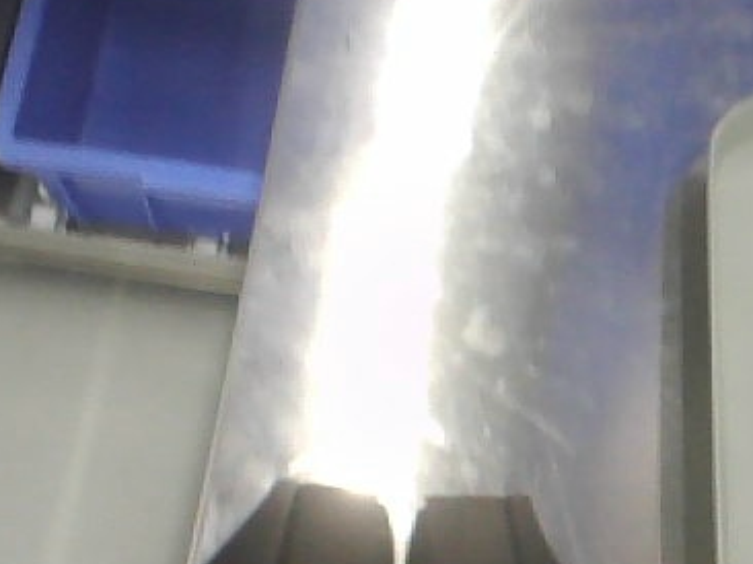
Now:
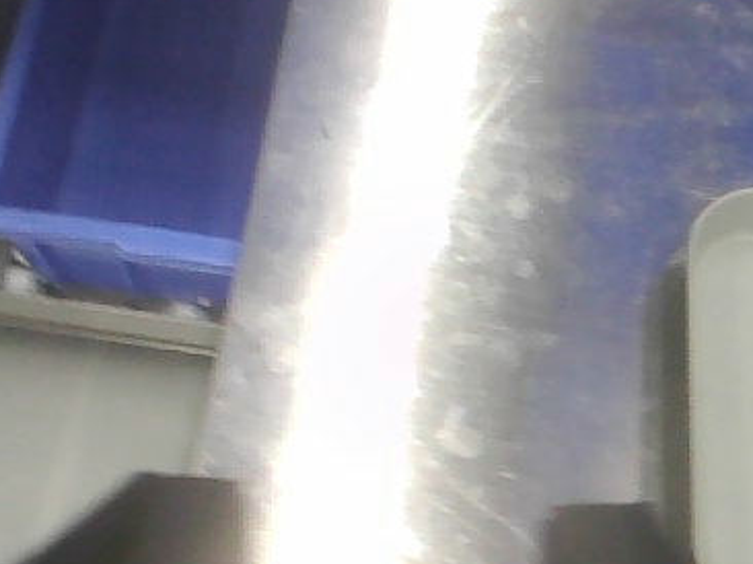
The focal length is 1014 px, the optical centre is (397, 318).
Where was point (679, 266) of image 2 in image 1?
[700, 172]
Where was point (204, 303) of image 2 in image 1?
[227, 239]
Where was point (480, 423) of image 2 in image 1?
[503, 321]
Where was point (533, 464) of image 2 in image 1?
[555, 361]
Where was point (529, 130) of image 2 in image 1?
[550, 43]
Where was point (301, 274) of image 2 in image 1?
[329, 181]
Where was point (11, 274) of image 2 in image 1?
[36, 211]
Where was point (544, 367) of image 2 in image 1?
[565, 270]
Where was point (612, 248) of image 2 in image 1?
[632, 156]
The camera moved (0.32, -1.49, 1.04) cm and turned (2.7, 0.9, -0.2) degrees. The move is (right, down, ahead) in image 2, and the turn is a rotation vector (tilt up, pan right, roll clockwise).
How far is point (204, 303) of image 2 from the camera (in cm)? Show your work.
Match in image 1: (227, 239)
Lens distortion: small
With the camera's turn undone = (227, 239) rotated by (-2.7, -0.9, 0.2) degrees = (211, 286)
Parallax in y = 286 - 303 = -17 px
Pixels from centre = 286 - 318 = -32 px
Depth = (focal length * move down - pixels from centre * move ahead) / parallax = (1014 * (-1.49) - (-32) * 1.04) / (-17) = (-1510.86 - (-33.28)) / (-17) = -1477.58 / (-17) = 86.9 cm
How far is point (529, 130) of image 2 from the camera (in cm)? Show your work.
Match in image 1: (550, 43)
Lens distortion: small
With the camera's turn undone = (550, 43) rotated by (-2.7, -0.9, 0.2) degrees = (533, 95)
Parallax in y = 95 - 130 = -35 px
Pixels from centre = 95 - 318 = -223 px
Depth = (focal length * move down - pixels from centre * move ahead) / parallax = (1014 * (-1.49) - (-223) * 1.04) / (-35) = (-1510.86 - (-231.92)) / (-35) = -1278.94 / (-35) = 36.5 cm
